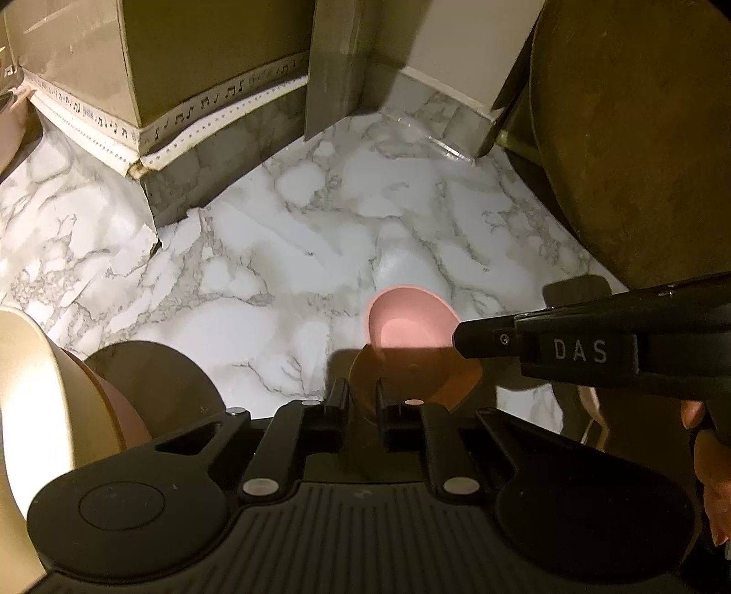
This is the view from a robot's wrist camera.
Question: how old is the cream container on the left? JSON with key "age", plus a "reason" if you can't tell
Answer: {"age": null, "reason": "can't tell its age from a photo"}

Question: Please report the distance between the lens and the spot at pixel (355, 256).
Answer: 0.225 meters

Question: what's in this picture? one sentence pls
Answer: A black gripper is over a white marble-patterned counter with a small pink cup-like object in front of it, a cream-coloured container at the left and a big dark rounded object at the upper right.

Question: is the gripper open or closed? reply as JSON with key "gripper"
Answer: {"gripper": "open"}

